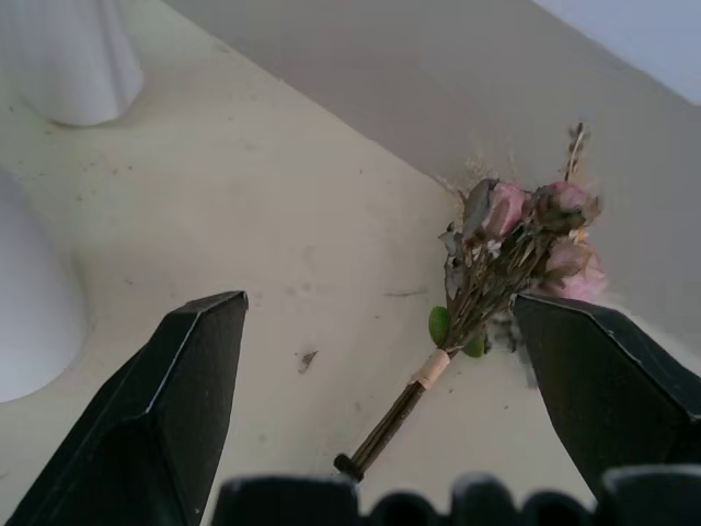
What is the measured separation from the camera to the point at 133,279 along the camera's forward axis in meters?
0.254

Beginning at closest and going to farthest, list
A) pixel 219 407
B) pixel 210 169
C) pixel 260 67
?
pixel 219 407 < pixel 210 169 < pixel 260 67

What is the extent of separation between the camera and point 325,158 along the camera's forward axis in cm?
34.7

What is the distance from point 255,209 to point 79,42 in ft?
0.454

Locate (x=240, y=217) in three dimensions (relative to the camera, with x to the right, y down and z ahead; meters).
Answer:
(-0.072, -0.030, 0.297)

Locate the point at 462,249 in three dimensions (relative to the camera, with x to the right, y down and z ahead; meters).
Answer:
(0.076, -0.008, 0.285)

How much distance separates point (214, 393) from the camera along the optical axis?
8.0cm

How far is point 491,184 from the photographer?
277 millimetres

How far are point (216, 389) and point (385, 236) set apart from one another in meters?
0.254

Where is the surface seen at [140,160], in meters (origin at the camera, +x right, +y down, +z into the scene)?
(-0.140, -0.068, 0.294)

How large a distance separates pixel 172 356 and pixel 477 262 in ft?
0.807

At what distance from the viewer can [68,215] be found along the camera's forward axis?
26.1 cm

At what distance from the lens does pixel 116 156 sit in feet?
0.953

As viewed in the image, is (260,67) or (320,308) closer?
(320,308)

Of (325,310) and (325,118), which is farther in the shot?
(325,118)

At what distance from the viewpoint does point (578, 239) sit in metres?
0.280

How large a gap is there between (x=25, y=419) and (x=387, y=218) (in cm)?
25.1

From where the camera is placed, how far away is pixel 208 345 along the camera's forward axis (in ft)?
0.257

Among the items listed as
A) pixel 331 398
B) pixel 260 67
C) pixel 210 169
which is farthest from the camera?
pixel 260 67

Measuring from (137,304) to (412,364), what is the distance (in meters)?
0.171

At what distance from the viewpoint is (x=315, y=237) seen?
30.8 centimetres

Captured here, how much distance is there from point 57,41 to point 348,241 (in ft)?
0.685

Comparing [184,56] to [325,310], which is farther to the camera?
[184,56]
